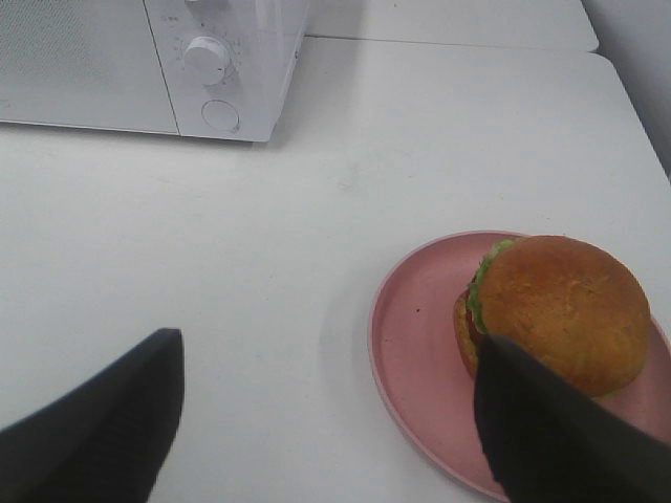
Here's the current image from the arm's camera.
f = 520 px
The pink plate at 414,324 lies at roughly 39.4 cm from the camera.
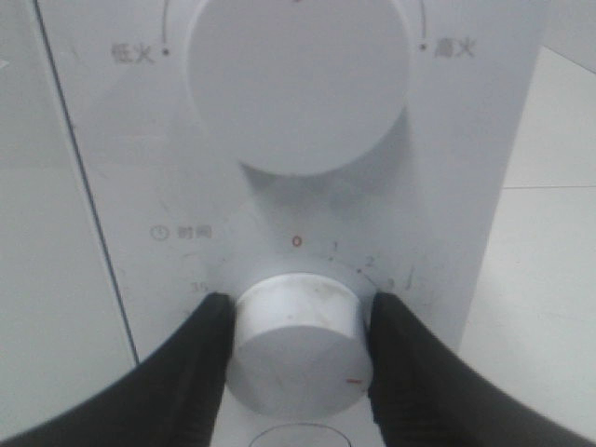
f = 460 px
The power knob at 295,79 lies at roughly 7.6 cm from the camera.
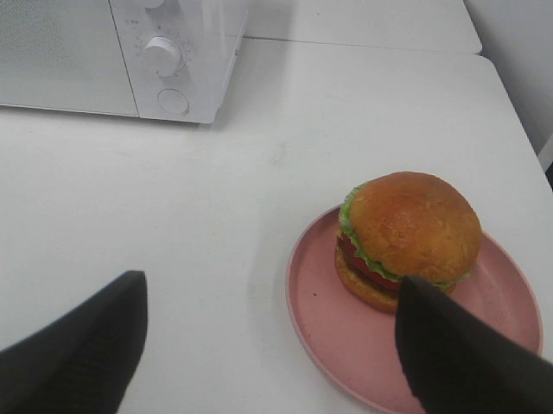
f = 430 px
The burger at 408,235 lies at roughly 32.0 cm from the camera.
